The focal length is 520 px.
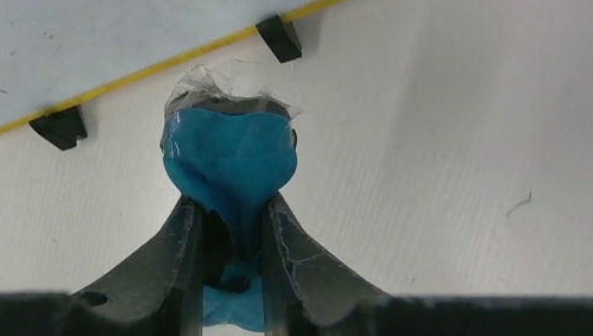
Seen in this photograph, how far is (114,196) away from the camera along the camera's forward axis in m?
0.332

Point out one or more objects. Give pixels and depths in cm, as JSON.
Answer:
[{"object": "eraser", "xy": [228, 157], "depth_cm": 12.6}]

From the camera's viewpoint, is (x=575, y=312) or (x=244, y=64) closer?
(x=575, y=312)

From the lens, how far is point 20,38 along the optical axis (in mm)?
258

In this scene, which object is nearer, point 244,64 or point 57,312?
point 57,312

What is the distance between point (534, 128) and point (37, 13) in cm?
26.4

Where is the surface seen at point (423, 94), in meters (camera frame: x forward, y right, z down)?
(0.286, 0.068, -0.040)

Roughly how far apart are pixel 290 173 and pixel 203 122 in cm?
2.6

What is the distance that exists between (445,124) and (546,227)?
0.242 ft

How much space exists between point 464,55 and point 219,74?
0.137 meters

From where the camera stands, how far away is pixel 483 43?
27.7 centimetres

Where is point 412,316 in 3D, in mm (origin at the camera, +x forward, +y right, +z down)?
(35, 7, 10)

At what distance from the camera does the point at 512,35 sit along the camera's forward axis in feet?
0.898

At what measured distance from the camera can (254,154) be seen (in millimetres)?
127

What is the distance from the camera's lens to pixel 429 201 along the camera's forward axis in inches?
11.57

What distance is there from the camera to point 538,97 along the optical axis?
0.905ft

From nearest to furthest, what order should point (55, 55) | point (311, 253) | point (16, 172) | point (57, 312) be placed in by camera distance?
point (57, 312) → point (311, 253) → point (55, 55) → point (16, 172)

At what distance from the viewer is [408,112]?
289mm
